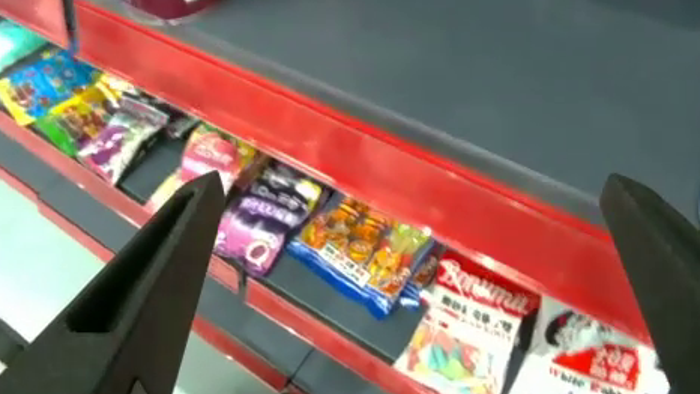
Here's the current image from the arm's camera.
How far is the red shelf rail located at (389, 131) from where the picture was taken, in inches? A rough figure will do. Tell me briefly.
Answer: Estimated at 9 inches.
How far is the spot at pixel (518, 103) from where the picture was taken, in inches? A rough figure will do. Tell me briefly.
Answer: Estimated at 9 inches.
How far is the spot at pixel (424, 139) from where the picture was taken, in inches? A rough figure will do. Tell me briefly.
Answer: Estimated at 9 inches.
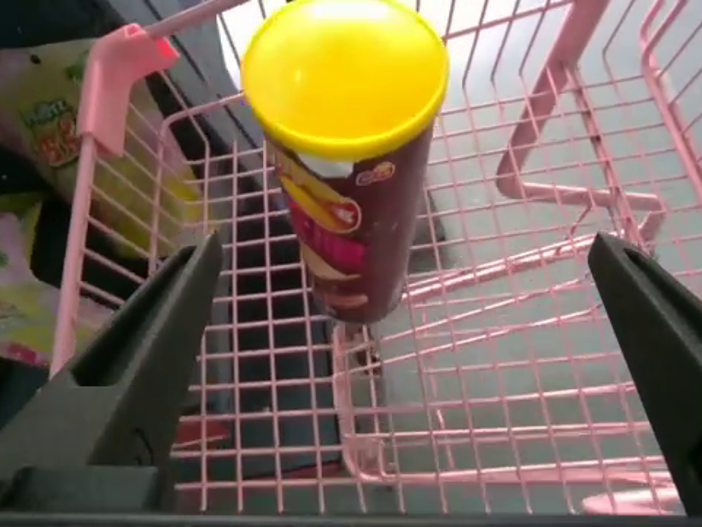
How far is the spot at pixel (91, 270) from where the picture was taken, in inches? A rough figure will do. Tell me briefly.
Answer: Estimated at 20 inches.
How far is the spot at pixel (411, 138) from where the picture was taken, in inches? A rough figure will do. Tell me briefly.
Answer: Estimated at 6 inches.
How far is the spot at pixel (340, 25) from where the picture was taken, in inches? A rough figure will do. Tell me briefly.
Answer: Estimated at 6 inches.
